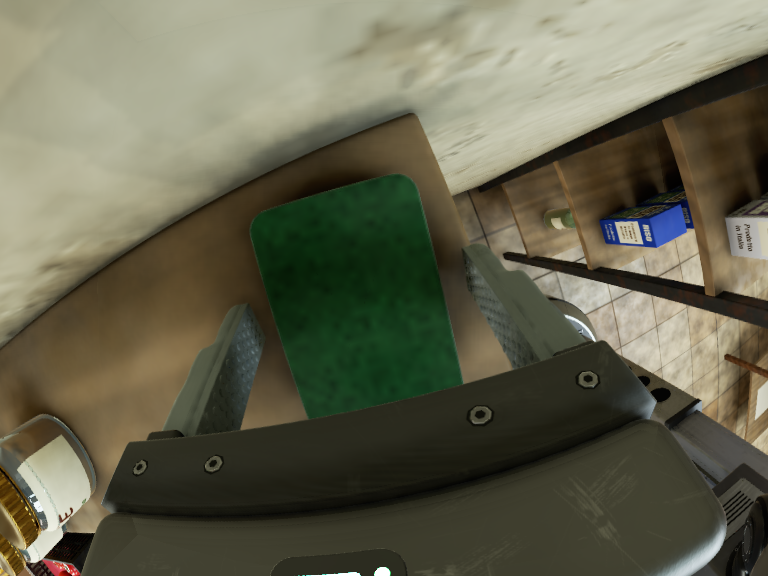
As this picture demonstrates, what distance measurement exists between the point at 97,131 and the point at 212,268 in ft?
0.351

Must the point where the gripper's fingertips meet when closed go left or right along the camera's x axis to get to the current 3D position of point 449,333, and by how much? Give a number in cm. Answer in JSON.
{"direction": "right", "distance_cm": 3.5}

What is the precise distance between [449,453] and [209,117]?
0.100 m

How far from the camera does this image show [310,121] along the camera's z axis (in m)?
0.123

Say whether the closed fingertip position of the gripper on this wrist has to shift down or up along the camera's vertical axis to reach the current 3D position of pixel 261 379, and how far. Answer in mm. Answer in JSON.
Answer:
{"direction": "down", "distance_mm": 43}

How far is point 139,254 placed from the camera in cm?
16.2

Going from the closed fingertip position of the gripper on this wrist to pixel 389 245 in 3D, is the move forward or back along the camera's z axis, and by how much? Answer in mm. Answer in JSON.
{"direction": "back", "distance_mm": 23}

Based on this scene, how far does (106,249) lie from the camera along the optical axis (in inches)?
5.67

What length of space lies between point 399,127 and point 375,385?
0.366 feet

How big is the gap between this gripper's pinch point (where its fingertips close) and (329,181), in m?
0.053

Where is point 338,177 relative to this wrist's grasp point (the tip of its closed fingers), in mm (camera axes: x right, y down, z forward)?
(-9, -52, 5)

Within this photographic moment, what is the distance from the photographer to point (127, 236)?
5.71 inches

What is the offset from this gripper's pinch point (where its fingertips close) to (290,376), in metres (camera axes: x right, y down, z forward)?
(-0.035, 0.040, 0.018)

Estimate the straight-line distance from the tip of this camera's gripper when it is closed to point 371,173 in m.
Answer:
0.054

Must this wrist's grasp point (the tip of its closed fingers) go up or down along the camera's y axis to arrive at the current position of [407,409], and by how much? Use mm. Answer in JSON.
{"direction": "down", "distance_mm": 19}

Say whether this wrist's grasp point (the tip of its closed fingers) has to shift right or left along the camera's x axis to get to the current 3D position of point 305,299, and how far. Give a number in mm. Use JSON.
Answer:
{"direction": "left", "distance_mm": 18}

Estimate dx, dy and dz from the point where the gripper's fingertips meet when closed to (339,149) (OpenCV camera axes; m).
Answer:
(-0.009, -0.065, 0.003)

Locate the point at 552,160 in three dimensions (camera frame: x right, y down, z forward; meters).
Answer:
(0.383, -0.290, 0.735)

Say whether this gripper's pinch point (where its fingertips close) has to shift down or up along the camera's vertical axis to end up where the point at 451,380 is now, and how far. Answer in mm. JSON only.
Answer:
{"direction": "down", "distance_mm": 33}

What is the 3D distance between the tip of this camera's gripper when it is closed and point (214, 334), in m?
0.078
